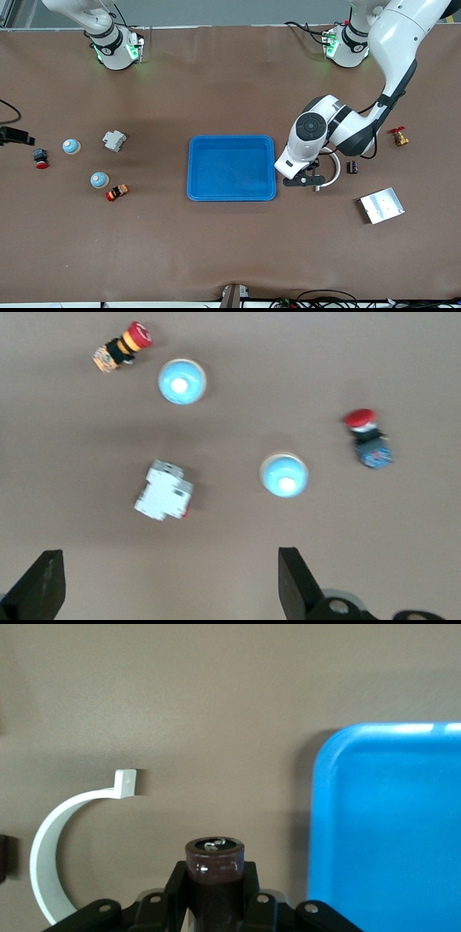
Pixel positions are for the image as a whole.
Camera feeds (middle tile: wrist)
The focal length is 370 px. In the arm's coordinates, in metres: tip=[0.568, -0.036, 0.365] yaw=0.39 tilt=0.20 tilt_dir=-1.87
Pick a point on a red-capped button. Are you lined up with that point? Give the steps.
Red-capped button: at (120, 347)
Going straight down, the gripper lands at: (217, 395)
Offset right in the picture ≈ -0.127 m
Offset up in the picture ≈ 0.070 m
Picture right, in the arm's axes = (cos(yaw), sin(yaw)) = (cos(0.39), sin(0.39)) = (0.925, 0.380)
Picture up, in the arm's axes = (-sin(yaw), cos(yaw)) = (-0.380, 0.925)
Move = offset right * picture right + offset up * picture up = -0.127 * (0.925, 0.380) + 0.070 * (-0.380, 0.925) = (-0.144, 0.016) m
New position = tip + move = (0.568, -0.036) + (-0.144, 0.016) = (0.424, -0.020) m
Distance to move = sqrt((-0.144)^2 + 0.016^2) = 0.145 m
Lined up (within 0.02 m)? 0.145 >= 0.02, so no
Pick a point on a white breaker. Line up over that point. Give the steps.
White breaker: at (164, 491)
Going straight down, the gripper lands at: (217, 395)
Offset right in the picture ≈ -0.074 m
Offset up in the picture ≈ -0.135 m
Picture right, in the arm's axes = (cos(yaw), sin(yaw)) = (cos(0.39), sin(0.39)) = (0.925, 0.380)
Picture up, in the arm's axes = (-sin(yaw), cos(yaw)) = (-0.380, 0.925)
Move = offset right * picture right + offset up * picture up = -0.074 * (0.925, 0.380) + (-0.135) * (-0.380, 0.925) = (-0.017, -0.153) m
New position = tip + move = (0.568, -0.036) + (-0.017, -0.153) = (0.551, -0.189) m
Distance to move = sqrt((-0.017)^2 + (-0.153)^2) = 0.154 m
Already lined up (within 0.02 m)? 0.154 >= 0.02, so no
